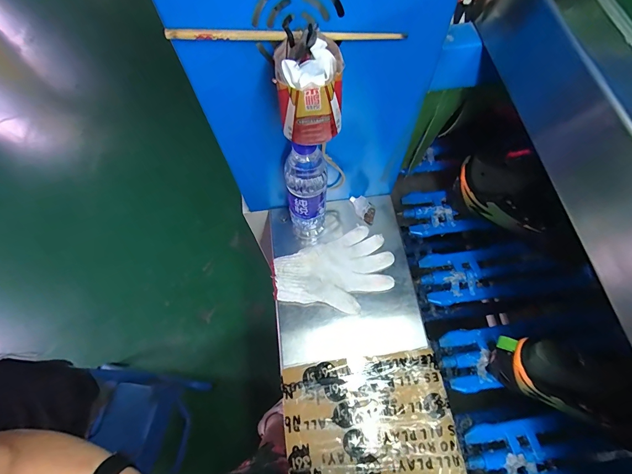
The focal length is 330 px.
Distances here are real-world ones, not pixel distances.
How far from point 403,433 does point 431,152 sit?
0.53 metres

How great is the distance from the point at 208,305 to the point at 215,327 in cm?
9.0

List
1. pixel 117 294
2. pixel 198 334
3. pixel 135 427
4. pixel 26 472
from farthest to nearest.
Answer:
pixel 117 294 > pixel 198 334 > pixel 135 427 > pixel 26 472

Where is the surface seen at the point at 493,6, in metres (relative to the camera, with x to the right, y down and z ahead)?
(0.195, -0.253, 0.363)

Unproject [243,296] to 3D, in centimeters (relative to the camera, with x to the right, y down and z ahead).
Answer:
(-28.7, 23.8, 131.1)

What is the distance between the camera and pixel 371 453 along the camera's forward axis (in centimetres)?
46.5

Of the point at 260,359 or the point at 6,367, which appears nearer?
the point at 6,367

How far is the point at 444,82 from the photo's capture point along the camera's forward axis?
1.321 feet

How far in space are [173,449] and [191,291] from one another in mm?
519

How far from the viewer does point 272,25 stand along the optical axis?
31.6 centimetres

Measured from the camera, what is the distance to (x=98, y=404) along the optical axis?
2.247 ft

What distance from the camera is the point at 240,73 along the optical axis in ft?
1.32

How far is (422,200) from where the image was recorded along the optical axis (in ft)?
2.18

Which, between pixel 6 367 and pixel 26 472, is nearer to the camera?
pixel 26 472

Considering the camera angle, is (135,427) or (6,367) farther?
(135,427)

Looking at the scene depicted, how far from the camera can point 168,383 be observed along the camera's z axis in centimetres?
105.3

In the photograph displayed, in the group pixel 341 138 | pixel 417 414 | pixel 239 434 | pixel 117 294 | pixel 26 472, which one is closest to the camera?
pixel 26 472

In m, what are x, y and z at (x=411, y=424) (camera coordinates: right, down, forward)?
(0.138, 0.272, 0.479)

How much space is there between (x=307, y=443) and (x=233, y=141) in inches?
18.28

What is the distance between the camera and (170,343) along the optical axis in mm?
1257

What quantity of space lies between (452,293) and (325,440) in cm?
32.1

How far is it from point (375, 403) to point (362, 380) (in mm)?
36

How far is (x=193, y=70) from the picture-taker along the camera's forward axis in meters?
0.37
